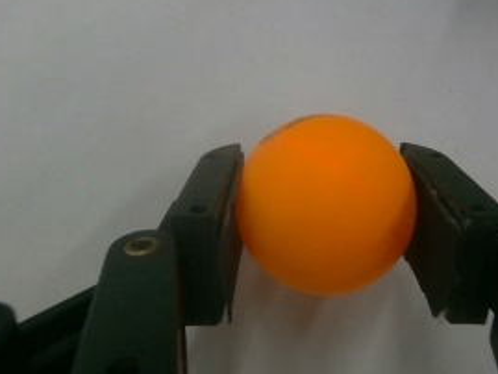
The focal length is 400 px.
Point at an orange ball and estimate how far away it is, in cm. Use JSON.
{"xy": [326, 206], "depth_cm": 7.2}
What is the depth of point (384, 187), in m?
0.077
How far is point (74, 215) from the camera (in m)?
0.113
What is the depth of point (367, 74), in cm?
15.7
